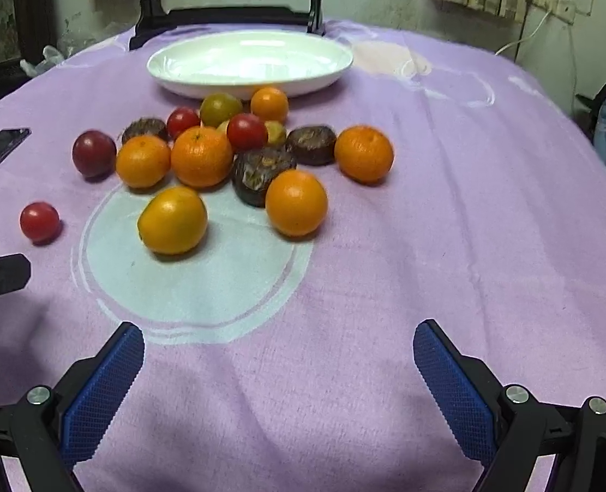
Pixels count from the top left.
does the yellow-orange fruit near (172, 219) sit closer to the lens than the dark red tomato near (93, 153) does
yes
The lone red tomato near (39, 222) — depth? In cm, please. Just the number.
17.2
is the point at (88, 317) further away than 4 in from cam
yes
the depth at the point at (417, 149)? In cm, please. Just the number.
28.3
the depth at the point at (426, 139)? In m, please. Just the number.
0.295
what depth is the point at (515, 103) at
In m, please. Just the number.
0.380
